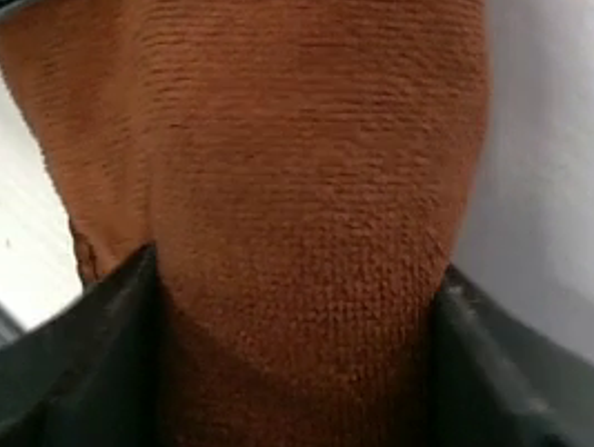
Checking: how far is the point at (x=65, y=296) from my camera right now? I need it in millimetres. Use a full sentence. The point at (x=65, y=296) is at a depth of 208 mm.
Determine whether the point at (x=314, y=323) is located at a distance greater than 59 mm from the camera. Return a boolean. True
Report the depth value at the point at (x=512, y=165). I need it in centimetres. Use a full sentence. The depth of the point at (x=512, y=165) is 14.6 cm.
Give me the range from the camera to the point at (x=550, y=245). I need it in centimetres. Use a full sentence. The point at (x=550, y=245) is at a depth of 14.7 cm.
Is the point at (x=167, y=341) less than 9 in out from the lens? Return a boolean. True
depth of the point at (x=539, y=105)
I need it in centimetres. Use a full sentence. The range from the camera to the point at (x=539, y=105) is 14.1 cm.
